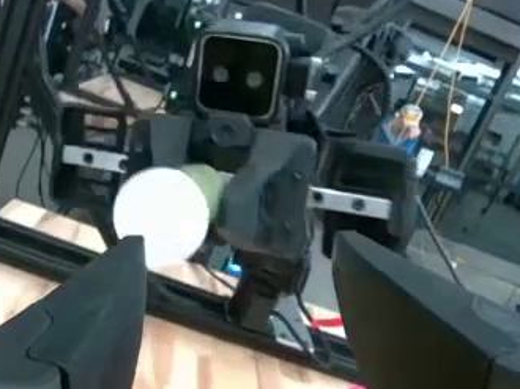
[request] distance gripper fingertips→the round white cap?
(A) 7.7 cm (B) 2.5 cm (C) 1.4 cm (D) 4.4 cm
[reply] D
